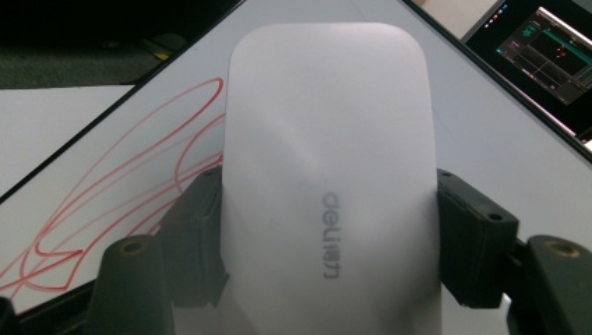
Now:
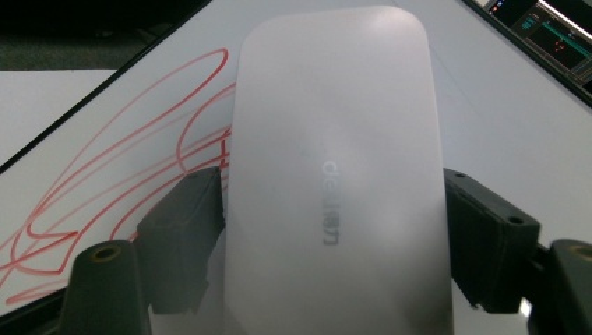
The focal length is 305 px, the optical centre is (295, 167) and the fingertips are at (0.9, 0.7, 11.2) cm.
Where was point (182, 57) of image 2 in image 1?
[180, 86]
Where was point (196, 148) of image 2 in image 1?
[192, 172]
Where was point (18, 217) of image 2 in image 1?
[27, 236]
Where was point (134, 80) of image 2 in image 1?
[135, 107]
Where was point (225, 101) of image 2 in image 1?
[219, 128]
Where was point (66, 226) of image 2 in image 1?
[72, 245]
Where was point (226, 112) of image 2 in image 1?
[220, 138]
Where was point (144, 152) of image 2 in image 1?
[145, 175]
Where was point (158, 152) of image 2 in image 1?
[158, 175]
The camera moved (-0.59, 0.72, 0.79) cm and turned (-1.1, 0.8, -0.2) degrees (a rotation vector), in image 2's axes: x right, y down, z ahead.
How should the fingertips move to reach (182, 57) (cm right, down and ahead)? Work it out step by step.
In image 1: (180, 86)
Lens distortion: small
Corrected for the turn = (180, 86) rotated by (1.1, -0.8, 0.2) degrees = (175, 79)
Parallax in y = 79 - 57 = 22 px
Pixels from centre = 79 - 167 = -88 px
Depth = (focal length × move down - pixels from centre × move ahead) / parallax = (305 × 0.72 - (-88) × 0.79) / 22 = (219.6 - (-69.52)) / 22 = 289.12 / 22 = 13.1 cm
Right of the camera = (x - centre x) × depth / focal length = (182 - 295) × 13.1 / 305 = -4.9 cm
Down from the camera = (y - centre y) × depth / focal length = (57 - 167) × 13.1 / 305 = -4.7 cm
Offset = (right, down, depth) - fingertips = (-4.9, -4.7, 13.1) - (0.9, 0.7, 11.2) = (-5.8, -5.4, 1.9) cm
Between the fingers? no
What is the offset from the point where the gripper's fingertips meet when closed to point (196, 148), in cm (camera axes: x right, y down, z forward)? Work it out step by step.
In image 1: (192, 172)
Lens distortion: small
Corrected for the turn = (192, 172) rotated by (1.1, -0.8, 0.2) degrees = (187, 166)
Parallax in y = 166 - 148 = 18 px
Pixels from centre = 166 - 167 = -1 px
Depth = (focal length × move down - pixels from centre × move ahead) / parallax = (305 × 0.72 - (-1) × 0.79) / 18 = (219.6 - (-0.79)) / 18 = 220.39 / 18 = 12.2 cm
Right of the camera = (x - centre x) × depth / focal length = (196 - 295) × 12.2 / 305 = -4.0 cm
Down from the camera = (y - centre y) × depth / focal length = (148 - 167) × 12.2 / 305 = -0.8 cm
Offset = (right, down, depth) - fingertips = (-4.0, -0.8, 12.2) - (0.9, 0.7, 11.2) = (-4.9, -1.5, 1.0) cm
Between the fingers? maybe
